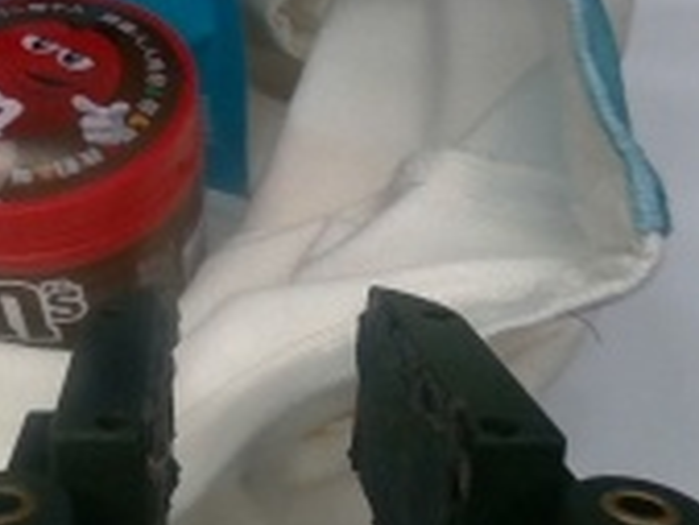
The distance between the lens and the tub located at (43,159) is 5.9 in.
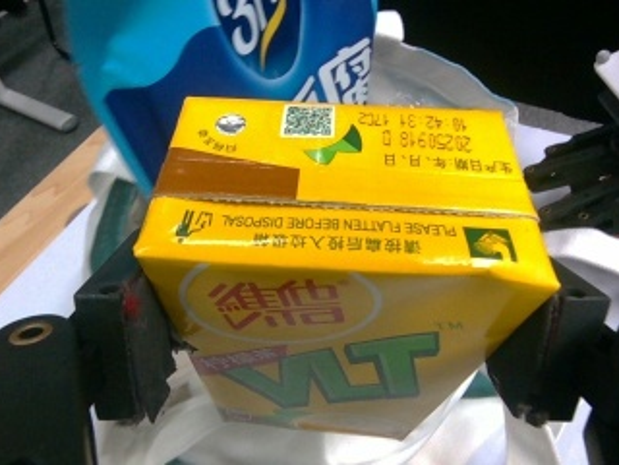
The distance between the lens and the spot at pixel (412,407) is 5.3 in.
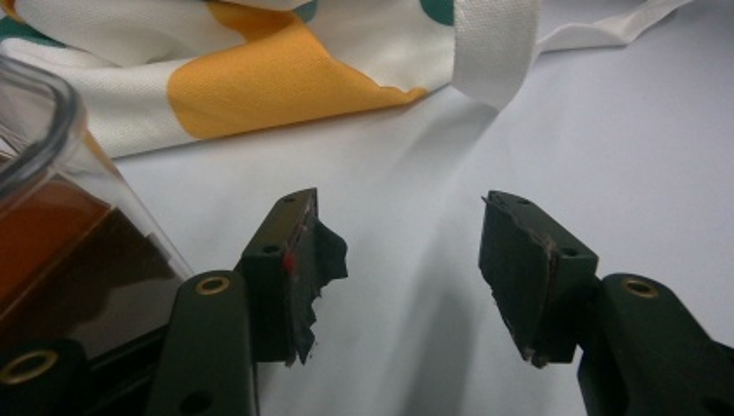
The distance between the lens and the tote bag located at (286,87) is 5.3 in.
